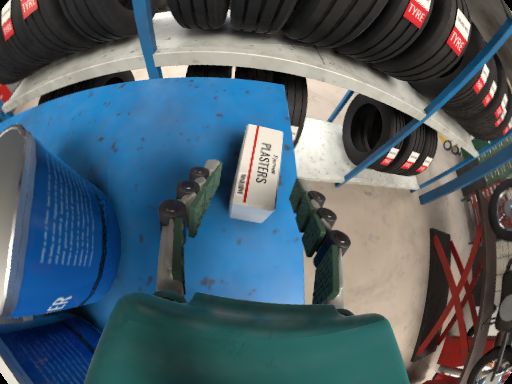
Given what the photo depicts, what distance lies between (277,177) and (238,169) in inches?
1.44

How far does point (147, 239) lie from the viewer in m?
0.188

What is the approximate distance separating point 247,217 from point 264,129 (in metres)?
0.095

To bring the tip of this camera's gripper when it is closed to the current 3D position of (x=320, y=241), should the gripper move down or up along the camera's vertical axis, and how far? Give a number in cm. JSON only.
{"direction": "down", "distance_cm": 3.0}

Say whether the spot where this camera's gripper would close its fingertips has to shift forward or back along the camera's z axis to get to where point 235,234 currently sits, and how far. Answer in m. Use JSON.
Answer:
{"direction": "forward", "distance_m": 0.059}

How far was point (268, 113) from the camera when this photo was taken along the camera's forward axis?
28.0 centimetres

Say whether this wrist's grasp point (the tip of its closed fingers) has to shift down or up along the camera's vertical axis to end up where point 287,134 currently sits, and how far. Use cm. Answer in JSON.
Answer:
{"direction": "up", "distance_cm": 8.5}

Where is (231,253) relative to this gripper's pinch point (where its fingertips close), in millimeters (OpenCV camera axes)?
(-28, 70, 51)

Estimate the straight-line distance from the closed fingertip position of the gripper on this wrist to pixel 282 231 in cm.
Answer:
9.0

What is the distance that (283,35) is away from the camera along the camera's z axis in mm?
550

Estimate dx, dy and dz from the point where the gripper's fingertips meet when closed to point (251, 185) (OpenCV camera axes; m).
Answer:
(-0.005, -0.004, 0.017)

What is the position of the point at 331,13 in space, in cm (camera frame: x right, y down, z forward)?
(18.6, -44.0, 29.0)

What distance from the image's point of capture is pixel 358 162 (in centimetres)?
118.6

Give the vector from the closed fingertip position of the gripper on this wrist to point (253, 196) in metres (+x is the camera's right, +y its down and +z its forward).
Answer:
(-0.003, 0.005, 0.014)

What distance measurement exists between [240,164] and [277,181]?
3.8cm

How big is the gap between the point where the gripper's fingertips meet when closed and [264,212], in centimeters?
3.1

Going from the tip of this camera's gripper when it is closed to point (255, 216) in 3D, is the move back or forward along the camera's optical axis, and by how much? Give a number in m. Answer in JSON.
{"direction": "forward", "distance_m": 0.041}

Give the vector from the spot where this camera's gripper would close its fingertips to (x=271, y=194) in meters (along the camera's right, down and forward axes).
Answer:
(0.013, 0.004, 0.017)

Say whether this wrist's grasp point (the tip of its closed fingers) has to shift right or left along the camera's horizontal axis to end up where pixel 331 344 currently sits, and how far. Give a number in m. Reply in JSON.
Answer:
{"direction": "right", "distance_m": 0.018}

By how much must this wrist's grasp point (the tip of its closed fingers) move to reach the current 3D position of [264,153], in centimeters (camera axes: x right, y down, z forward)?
(0.7, -3.6, 3.1)
